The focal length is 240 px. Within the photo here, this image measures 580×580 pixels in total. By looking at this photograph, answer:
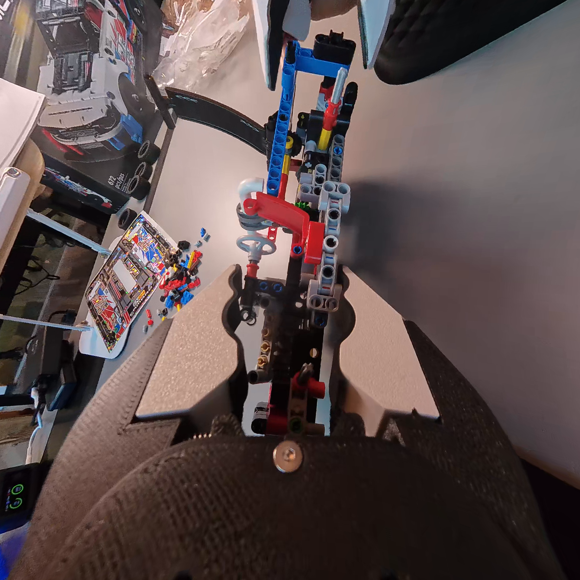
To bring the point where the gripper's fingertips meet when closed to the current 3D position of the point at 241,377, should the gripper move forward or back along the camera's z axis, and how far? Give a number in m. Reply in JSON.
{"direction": "back", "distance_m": 0.078}

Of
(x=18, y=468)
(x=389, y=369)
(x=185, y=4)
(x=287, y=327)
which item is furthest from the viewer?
(x=185, y=4)

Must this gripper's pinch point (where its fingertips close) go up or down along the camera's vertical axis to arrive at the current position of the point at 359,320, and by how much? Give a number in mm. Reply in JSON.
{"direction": "down", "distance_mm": 26}

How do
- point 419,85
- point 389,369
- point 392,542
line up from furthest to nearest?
point 419,85 → point 389,369 → point 392,542

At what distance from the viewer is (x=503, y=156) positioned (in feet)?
0.560

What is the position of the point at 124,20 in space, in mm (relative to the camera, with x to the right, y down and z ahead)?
(-308, -503, 454)

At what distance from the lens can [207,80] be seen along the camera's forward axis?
0.437m

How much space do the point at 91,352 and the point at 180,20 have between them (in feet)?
2.145

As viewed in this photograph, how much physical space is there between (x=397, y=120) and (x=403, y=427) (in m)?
0.260

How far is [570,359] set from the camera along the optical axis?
0.128 m

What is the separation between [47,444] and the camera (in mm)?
411

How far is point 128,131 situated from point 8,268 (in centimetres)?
137.0

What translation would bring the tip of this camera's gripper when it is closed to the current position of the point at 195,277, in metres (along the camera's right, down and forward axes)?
(-0.123, -0.002, 0.163)

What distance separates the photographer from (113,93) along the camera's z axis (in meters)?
0.462

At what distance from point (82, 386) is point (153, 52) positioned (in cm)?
66.0

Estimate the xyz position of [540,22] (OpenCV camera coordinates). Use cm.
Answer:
(18.6, -19.8, 18.1)

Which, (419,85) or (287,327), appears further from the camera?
(419,85)

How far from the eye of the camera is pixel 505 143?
0.563 ft

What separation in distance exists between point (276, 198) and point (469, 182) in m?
0.148

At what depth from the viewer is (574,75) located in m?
0.161

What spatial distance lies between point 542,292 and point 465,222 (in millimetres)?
62

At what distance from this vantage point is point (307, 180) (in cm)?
14.6

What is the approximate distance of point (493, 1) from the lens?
0.183 m

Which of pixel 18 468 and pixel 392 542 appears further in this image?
pixel 18 468

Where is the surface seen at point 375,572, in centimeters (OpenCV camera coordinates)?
(1.3, 4.3, 3.7)

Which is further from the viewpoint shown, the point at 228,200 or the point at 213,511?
the point at 228,200

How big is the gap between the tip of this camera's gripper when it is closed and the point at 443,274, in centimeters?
10.9
